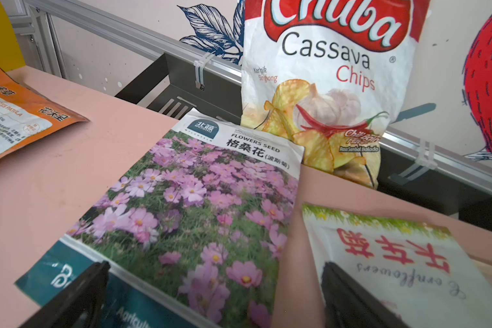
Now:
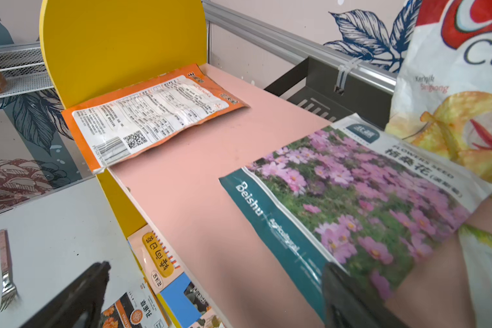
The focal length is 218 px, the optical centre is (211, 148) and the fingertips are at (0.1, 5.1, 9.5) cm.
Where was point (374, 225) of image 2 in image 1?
[237, 241]
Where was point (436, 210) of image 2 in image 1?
[278, 191]
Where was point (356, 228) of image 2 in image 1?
[222, 257]
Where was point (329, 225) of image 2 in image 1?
[193, 272]
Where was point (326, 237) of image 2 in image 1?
[193, 294]
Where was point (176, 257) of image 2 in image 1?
out of view
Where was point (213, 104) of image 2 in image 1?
[23, 126]
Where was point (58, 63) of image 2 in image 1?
out of view
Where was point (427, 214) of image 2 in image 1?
[273, 200]
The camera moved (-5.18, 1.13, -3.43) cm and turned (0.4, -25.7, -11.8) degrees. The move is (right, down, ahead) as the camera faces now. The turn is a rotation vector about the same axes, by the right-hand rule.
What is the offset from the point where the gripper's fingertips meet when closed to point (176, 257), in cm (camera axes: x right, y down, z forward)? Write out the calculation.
Same point in image 1: out of view, so can't triangulate
Depth by eye ≈ 13.6 cm
Right of the camera ≈ -2.1 cm
Down from the camera ≈ 6.3 cm
Offset = (right, down, depth) - fingertips = (-2.1, 6.3, 13.6) - (0.1, 5.1, 9.5) = (-2.2, 1.2, 4.1) cm
If I closed now, would that point be between the fingertips? no
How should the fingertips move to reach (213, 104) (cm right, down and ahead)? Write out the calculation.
Same point in image 1: (23, 126)
Lens distortion: small
Without the rotation = (23, 126) rotated by (-0.4, 25.7, 11.8) degrees = (158, 111)
Disparity in x = 158 - 213 = -55 px
Pixels from centre = 158 - 211 = -53 px
Depth = (focal length × move right - pixels from centre × move ahead) / disparity = (218 × (-5.18) - (-53) × (-3.43)) / (-55) = (-1129.24 - 181.79) / (-55) = -1311.03 / (-55) = 23.8 cm
Right of the camera ≈ 0.2 cm
Down from the camera ≈ -4.5 cm
Offset = (right, down, depth) - fingertips = (0.2, -4.5, 23.8) - (0.1, 5.1, 9.5) = (0.1, -9.6, 14.3) cm
If I closed now, would that point be between the fingertips? no
